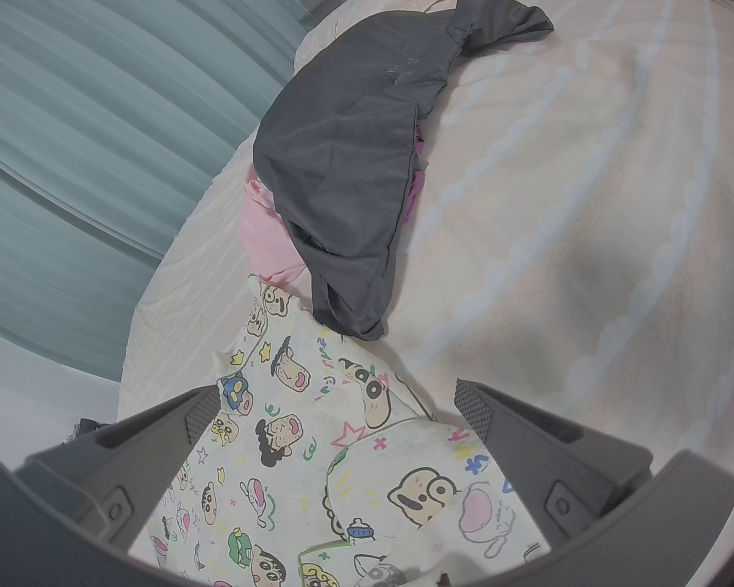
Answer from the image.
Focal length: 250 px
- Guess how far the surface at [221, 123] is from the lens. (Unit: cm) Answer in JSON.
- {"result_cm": 93.2}
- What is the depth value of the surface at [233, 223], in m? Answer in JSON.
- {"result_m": 0.480}
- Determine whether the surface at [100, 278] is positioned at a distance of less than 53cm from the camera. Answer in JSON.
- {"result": false}
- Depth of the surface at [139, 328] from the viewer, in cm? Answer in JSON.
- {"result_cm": 80.5}
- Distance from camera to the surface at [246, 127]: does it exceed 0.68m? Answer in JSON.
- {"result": true}
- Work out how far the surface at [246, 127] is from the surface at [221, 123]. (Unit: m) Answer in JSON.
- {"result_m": 0.134}
